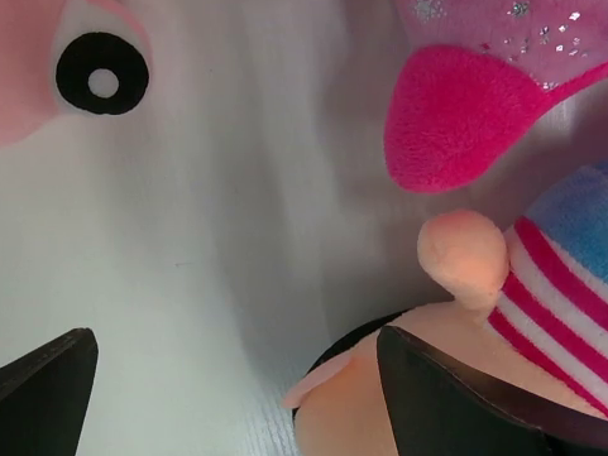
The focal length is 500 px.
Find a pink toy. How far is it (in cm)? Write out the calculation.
Location: (510, 43)
Endpoints: (397, 82), (594, 82)
Size in pixels = 594 - 397 = 197 px
Physical size ≈ 5.2 cm
Distance from the camera = focal length · physical size / size in pixels = 500 · 5.2 / 197 = 13.2 cm
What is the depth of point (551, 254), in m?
0.141
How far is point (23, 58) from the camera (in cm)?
14.7
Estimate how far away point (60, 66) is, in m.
0.153
